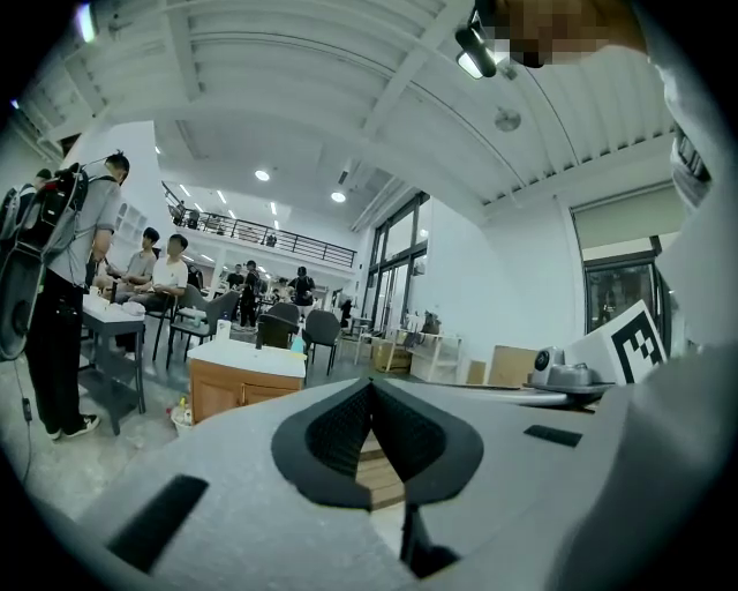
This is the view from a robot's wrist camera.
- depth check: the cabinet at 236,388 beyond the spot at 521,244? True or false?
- false
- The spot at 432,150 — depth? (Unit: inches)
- Close to 59 in.
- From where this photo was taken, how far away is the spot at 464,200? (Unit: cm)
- It's roughly 189 cm from the lens.
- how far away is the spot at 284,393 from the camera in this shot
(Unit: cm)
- Approximately 76 cm.
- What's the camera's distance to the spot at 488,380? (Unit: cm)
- I'd estimate 167 cm.
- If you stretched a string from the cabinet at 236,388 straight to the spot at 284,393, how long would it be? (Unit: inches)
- About 9 in, straight-line.
